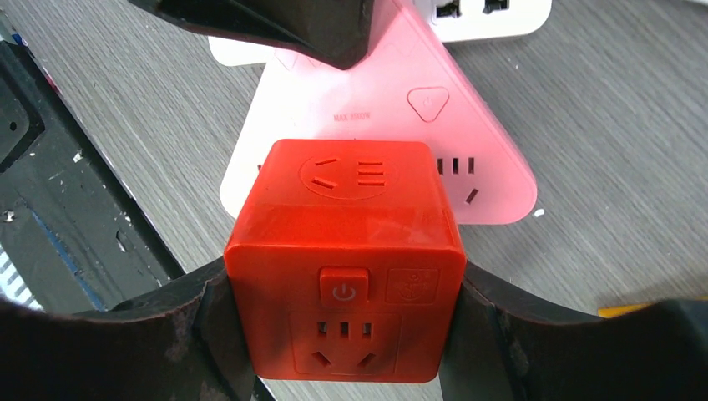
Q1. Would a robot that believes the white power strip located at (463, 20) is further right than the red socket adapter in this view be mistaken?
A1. No

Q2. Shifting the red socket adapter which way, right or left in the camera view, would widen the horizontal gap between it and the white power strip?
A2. Left

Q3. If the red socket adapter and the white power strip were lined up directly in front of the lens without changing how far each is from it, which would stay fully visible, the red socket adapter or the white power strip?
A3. The red socket adapter

